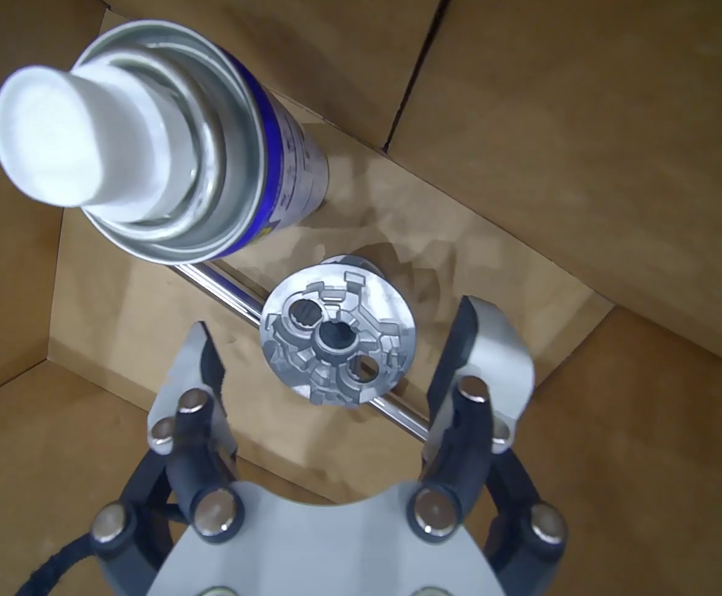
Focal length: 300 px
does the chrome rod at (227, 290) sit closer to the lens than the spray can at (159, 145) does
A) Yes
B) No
B
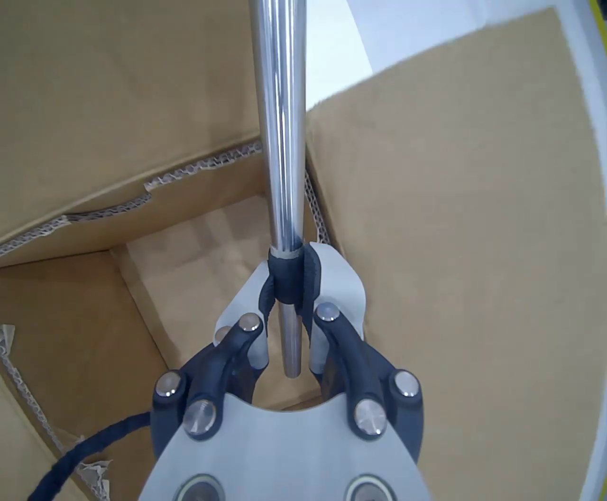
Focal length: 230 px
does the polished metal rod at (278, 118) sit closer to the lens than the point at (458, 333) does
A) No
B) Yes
B
